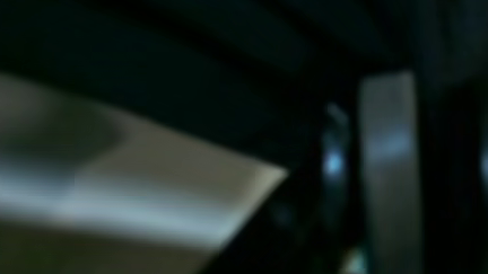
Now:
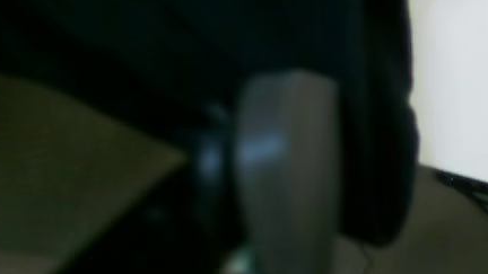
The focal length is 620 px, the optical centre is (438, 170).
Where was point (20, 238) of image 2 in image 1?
out of view
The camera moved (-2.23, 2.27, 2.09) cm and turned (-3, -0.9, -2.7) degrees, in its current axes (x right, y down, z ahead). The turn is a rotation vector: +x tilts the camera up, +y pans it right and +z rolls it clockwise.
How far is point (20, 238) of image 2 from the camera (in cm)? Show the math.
Match in image 1: out of view, so can't triangulate
Estimated depth ≈ 84.1 cm
